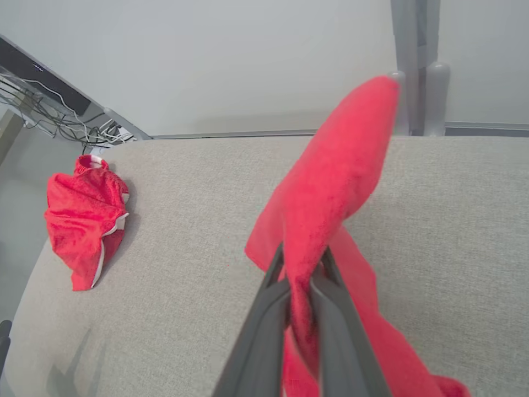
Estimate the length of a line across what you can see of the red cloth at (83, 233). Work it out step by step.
Physical span ≈ 21.1 cm
Endpoints: (77, 290), (92, 156)
Span in pixels = √((92 − 77)² + (290 − 156)²) = 135 px
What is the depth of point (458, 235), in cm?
23.3
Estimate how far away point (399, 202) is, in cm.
26.6
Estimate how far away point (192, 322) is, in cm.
29.6
